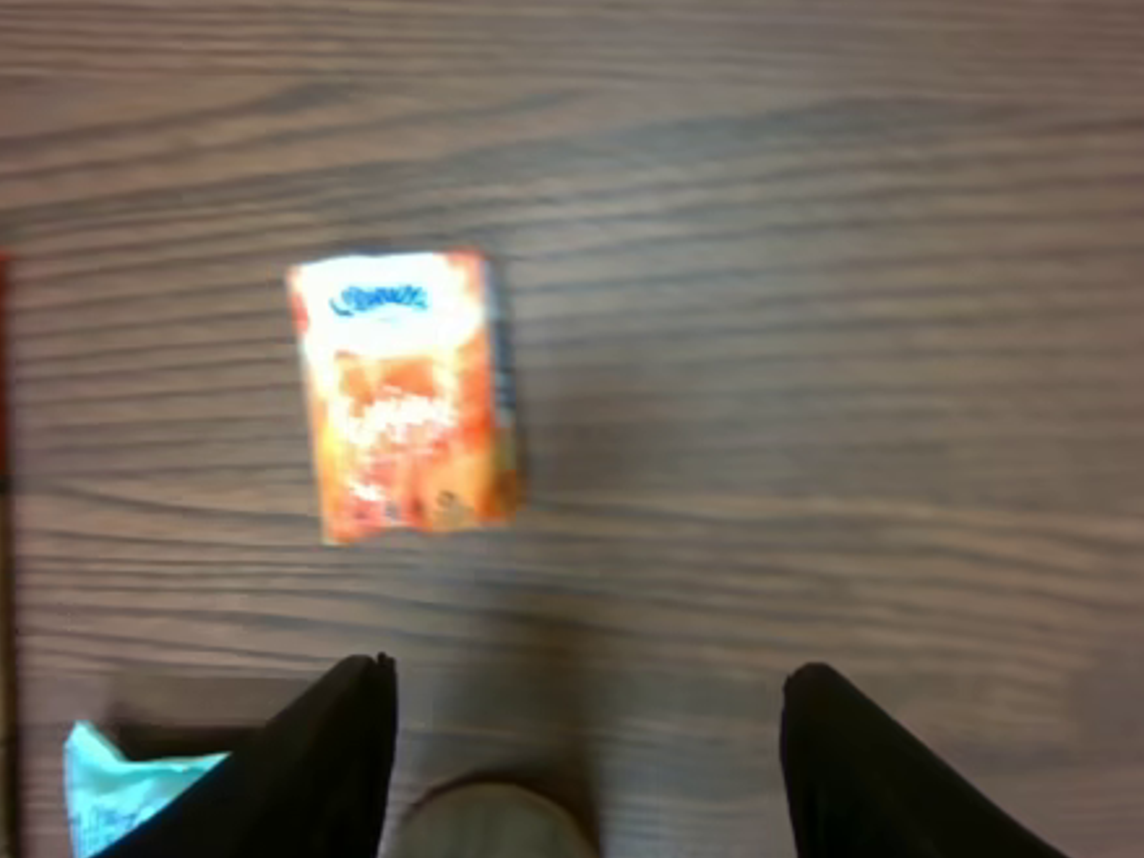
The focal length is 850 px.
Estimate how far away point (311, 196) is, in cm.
24.9
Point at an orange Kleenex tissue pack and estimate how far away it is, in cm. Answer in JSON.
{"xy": [400, 322], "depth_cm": 22.0}
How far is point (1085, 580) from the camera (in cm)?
25.1
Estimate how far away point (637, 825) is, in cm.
25.1
